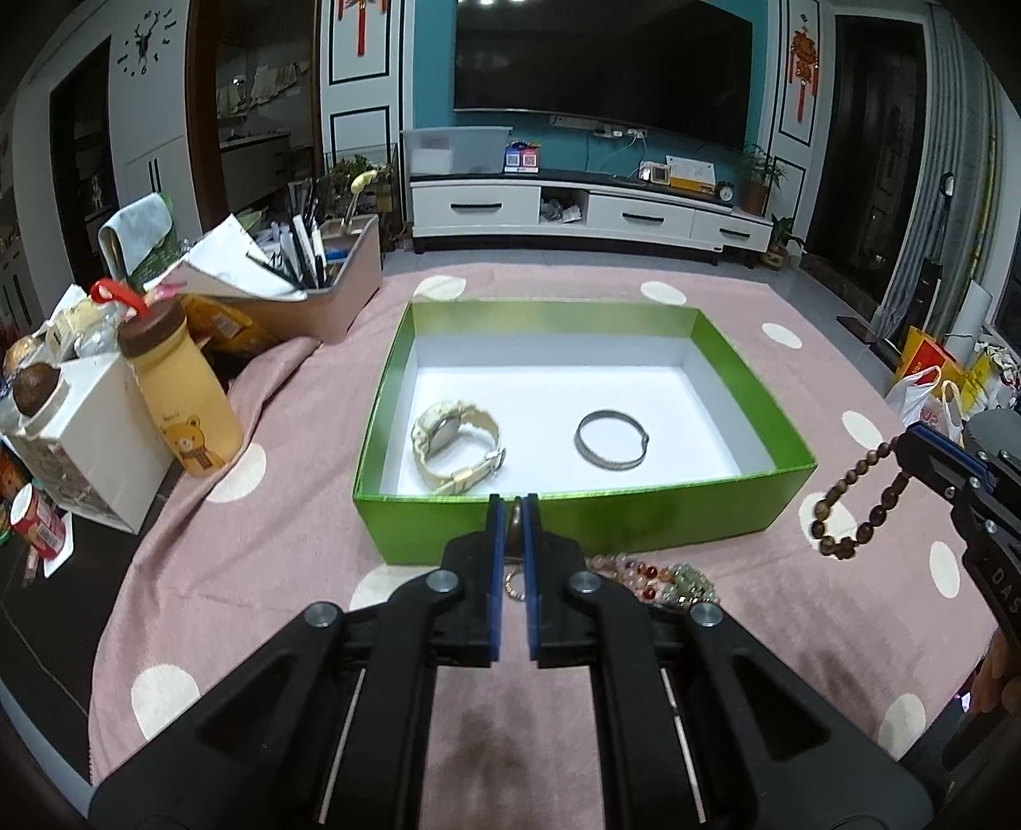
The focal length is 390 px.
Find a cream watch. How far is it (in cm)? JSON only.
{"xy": [438, 428], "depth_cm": 26.5}
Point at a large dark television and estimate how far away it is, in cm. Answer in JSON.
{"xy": [657, 82], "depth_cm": 143.4}
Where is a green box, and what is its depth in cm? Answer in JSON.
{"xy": [409, 528], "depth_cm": 19.0}
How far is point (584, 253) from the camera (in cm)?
183.9
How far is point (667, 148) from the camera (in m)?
1.734
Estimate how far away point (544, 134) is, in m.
1.694
